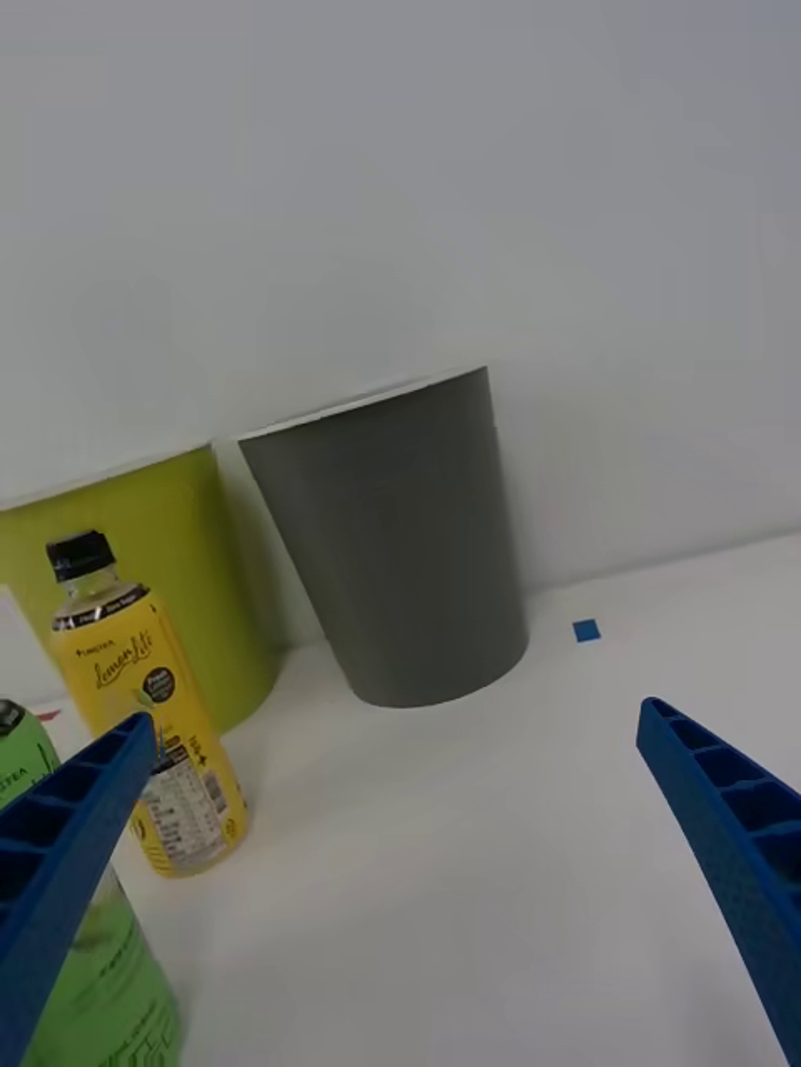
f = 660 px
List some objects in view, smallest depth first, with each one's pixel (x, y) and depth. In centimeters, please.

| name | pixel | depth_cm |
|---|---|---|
| green bottle | [110, 1002] | 24.7 |
| yellow bottle | [117, 651] | 34.7 |
| gray bin | [391, 514] | 44.1 |
| yellow-green bin | [167, 525] | 49.1 |

